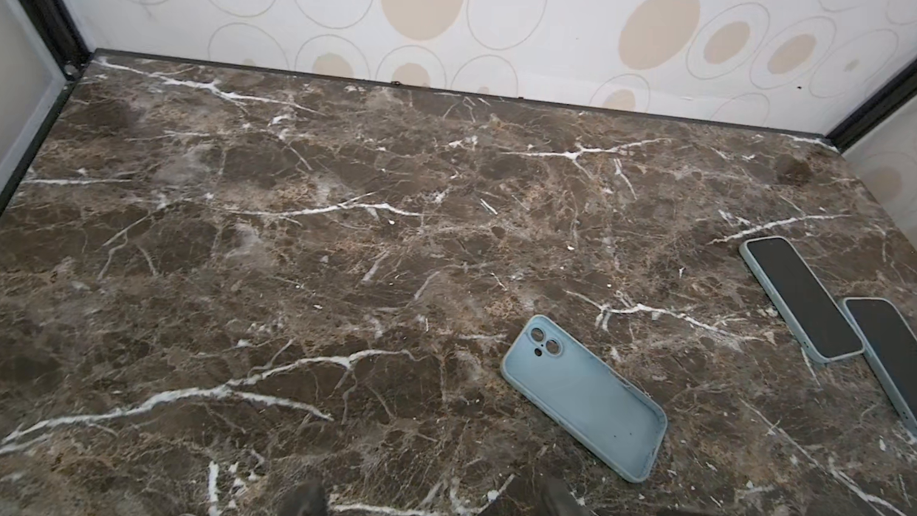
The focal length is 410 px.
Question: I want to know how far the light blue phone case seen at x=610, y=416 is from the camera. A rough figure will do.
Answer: 37cm

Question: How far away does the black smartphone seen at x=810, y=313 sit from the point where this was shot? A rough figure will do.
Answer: 47cm

